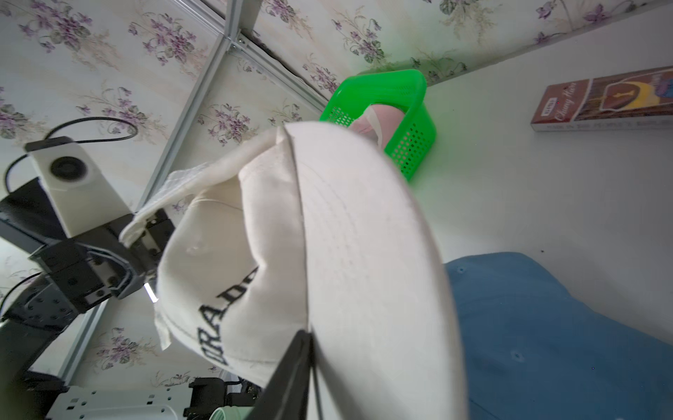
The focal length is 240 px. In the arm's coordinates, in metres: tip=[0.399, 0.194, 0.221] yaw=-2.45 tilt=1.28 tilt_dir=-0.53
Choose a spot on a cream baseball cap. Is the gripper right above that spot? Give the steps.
Cream baseball cap: at (300, 245)
Spot straight below the gripper: (340, 343)
Error right in the picture ≈ 0.000 m
Error up in the picture ≈ 0.033 m
Picture right, in the arm's axes = (cos(yaw), sin(yaw)) = (cos(-2.45), sin(-2.45)) = (-0.770, -0.638)
Picture up, in the arm's axes = (-sin(yaw), cos(yaw)) = (0.638, -0.770)
Move = error right × picture right + error up × picture up = 0.000 × (-0.770, -0.638) + 0.033 × (0.638, -0.770) = (0.021, -0.025) m
Goal = tip + move = (0.399, 0.194) + (0.021, -0.025) = (0.420, 0.169) m
Length of the move = √(0.021² + (-0.025)²) = 0.033 m
Lined up (within 0.02 m)? 0.033 ≥ 0.02, so no
